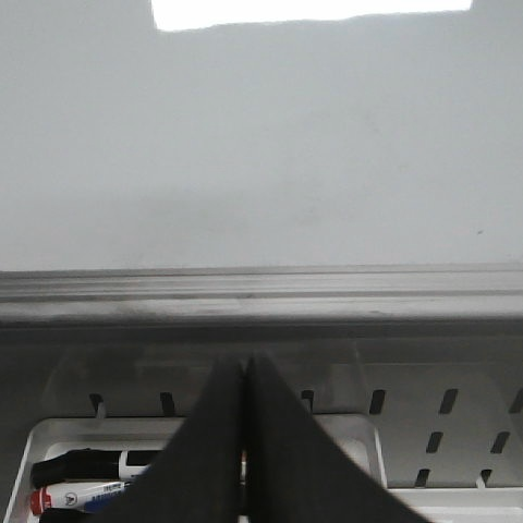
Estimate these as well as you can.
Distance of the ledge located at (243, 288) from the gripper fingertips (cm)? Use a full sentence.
The gap between the jaw tips and the ledge located at (243, 288) is about 7.6 cm.
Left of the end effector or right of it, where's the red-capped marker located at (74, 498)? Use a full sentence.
Relative to my fingers, the red-capped marker located at (74, 498) is on my left.
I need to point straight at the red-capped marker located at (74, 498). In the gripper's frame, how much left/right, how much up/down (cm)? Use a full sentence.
The sideways and vertical offset from the gripper's axis to the red-capped marker located at (74, 498) is 9.2 cm to the left and 15.5 cm down.
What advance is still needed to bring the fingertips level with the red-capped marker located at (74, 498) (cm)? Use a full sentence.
The along-axis distance from the fingertips to the red-capped marker located at (74, 498) works out to 12.6 cm.
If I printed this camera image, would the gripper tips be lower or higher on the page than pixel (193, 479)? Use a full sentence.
In the camera image, the gripper tips appear higher than pixel (193, 479).
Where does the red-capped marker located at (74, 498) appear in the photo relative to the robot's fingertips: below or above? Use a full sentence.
In the photo, the red-capped marker located at (74, 498) is below the robot's fingertips.
